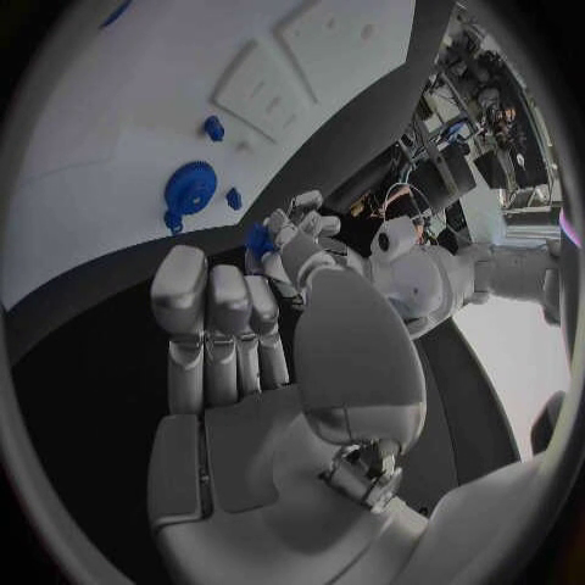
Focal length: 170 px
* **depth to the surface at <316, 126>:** 7.7 in
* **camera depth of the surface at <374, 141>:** 14.7 in
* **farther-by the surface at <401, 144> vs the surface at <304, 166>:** 20.1 in
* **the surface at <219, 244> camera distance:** 14.5 in
